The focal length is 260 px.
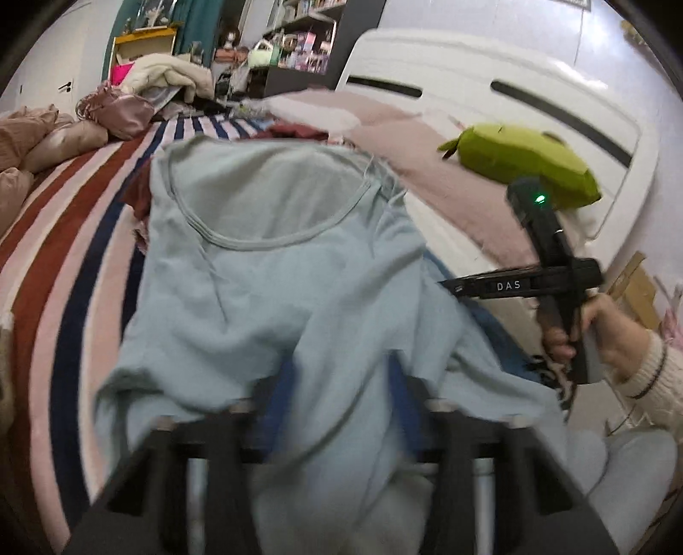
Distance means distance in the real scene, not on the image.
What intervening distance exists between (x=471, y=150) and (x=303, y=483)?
63.0 centimetres

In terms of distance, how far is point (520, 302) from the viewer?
0.991 ft

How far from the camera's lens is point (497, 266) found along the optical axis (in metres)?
0.359

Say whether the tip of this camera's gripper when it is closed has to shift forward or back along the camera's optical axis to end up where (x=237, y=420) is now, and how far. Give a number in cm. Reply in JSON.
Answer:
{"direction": "back", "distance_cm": 6.0}

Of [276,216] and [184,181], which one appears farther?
[276,216]

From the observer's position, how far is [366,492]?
0.345 ft

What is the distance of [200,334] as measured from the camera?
0.481 ft

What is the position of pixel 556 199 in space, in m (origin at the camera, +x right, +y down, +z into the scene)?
(0.438, -0.183, 0.371)

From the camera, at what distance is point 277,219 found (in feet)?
0.853

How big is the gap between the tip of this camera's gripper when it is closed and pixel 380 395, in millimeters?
39

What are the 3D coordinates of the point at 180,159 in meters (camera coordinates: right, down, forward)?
(-0.165, -0.135, 0.210)

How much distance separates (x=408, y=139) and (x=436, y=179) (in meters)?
0.206

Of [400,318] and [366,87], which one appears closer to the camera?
[400,318]

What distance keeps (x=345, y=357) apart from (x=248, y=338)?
0.060 m

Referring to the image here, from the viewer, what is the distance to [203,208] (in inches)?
8.48

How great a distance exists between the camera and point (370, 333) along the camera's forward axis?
0.170 m

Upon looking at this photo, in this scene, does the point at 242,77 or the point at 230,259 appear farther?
the point at 242,77

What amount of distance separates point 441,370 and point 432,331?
32 millimetres

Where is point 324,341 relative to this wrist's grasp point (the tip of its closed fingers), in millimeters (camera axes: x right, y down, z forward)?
(-9, -4, 24)

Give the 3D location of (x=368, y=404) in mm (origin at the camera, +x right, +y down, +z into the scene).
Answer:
(17, 66, 140)

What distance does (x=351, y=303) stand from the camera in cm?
18.4

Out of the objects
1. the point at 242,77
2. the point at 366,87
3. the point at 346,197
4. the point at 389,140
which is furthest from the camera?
the point at 242,77

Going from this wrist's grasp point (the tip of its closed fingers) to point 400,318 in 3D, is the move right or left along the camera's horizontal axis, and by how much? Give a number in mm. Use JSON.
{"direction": "right", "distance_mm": 44}

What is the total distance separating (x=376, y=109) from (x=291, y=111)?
32.4 centimetres

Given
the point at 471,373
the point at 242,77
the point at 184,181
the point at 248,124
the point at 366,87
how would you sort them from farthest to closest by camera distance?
the point at 242,77
the point at 366,87
the point at 248,124
the point at 184,181
the point at 471,373

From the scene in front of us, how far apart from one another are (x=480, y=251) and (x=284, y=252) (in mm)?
315

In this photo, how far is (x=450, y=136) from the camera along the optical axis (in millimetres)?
656
